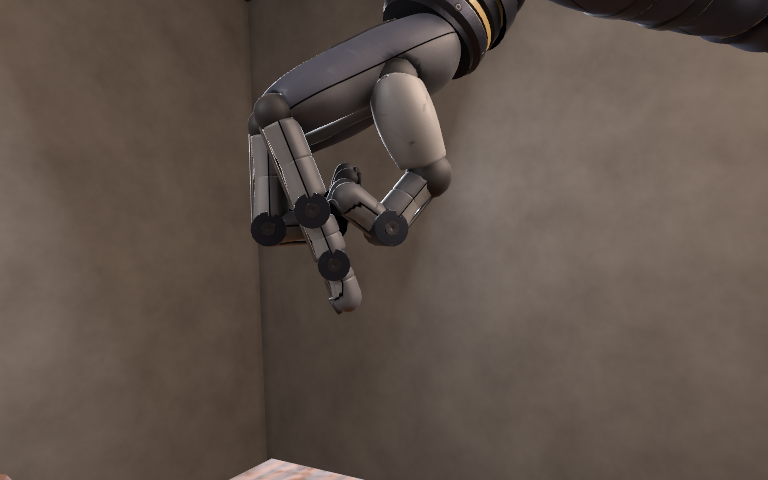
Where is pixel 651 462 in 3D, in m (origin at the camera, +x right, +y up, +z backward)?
(0.817, -0.679, -1.455)

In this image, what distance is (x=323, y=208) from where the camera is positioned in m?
0.205

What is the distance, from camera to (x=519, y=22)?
66.95 inches

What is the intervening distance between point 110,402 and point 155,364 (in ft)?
0.671

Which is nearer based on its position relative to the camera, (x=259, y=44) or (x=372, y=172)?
(x=372, y=172)

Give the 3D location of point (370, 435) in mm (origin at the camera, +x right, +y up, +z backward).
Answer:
(-57, -825, -2010)

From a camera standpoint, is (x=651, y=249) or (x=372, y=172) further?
(x=372, y=172)

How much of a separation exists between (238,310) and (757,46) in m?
2.189

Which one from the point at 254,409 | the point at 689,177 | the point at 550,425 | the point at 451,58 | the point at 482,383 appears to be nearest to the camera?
the point at 451,58

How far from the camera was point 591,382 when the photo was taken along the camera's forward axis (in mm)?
1550

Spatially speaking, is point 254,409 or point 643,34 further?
point 254,409

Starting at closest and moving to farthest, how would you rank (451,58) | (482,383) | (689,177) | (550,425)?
1. (451,58)
2. (689,177)
3. (550,425)
4. (482,383)

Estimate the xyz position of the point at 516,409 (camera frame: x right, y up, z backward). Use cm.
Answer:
(46.7, -59.8, -168.0)

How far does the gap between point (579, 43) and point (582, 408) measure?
120.9 cm

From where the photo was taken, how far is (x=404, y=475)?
191.8 cm

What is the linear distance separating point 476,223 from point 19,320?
5.131 ft

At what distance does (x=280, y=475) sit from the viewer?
0.790m

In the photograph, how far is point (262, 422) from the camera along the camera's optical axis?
2329 mm

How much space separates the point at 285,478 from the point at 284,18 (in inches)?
85.07

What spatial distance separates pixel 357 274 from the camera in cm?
206.2

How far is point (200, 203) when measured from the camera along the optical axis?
213.2cm

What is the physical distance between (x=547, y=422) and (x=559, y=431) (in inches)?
1.77

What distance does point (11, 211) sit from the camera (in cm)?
153.1
